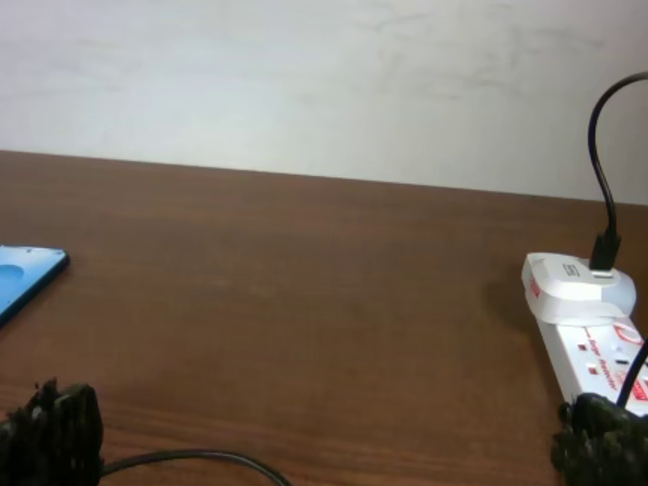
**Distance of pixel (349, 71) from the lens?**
Roughly 56.7 cm.

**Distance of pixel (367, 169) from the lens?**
Roughly 62.3 cm.

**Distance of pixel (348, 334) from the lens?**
Roughly 37.0 cm.

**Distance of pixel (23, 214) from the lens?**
Roughly 51.6 cm.

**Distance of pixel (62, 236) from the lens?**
Roughly 47.9 cm.

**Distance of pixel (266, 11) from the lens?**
Roughly 54.6 cm.

